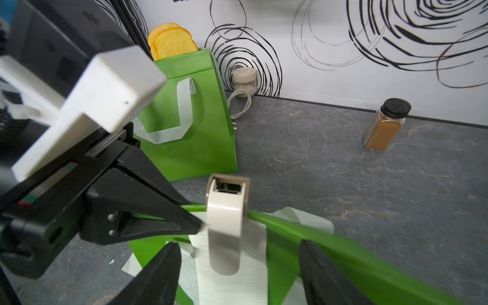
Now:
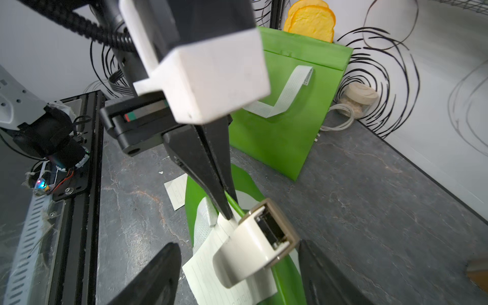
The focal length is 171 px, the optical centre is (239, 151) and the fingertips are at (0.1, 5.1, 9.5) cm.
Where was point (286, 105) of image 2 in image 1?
[189, 118]
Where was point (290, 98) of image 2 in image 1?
[188, 110]
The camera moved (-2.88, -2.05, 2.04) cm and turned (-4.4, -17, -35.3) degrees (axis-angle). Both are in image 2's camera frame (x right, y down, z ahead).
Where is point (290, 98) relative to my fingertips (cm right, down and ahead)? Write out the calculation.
Same point in image 1: (188, 110)
Lens distortion: small, but non-square pixels can throw off triangulation
Depth by eye ≈ 30.2 cm
Right of the camera ≈ 9.1 cm
Down from the camera ≈ -8.8 cm
From the fingertips = (right, down, depth) - fingertips = (9.1, -8.8, 30.2) - (0.1, 5.1, 9.5) = (9.0, -13.9, 20.7) cm
Would the fingertips close on that exact spot? no
